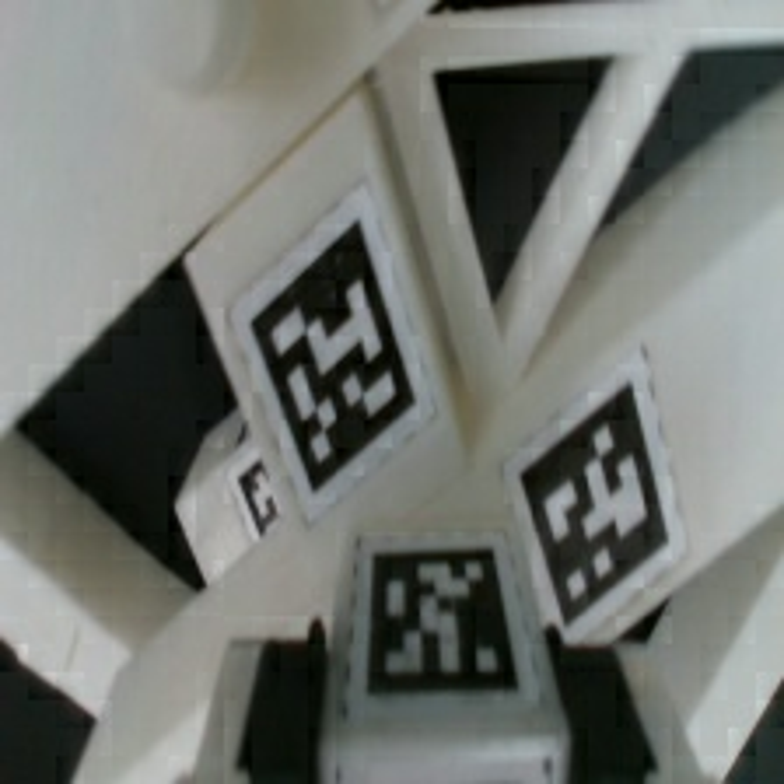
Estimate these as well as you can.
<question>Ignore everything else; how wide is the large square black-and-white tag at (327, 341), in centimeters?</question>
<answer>2.8 cm</answer>
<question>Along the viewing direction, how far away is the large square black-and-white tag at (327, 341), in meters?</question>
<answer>0.096 m</answer>
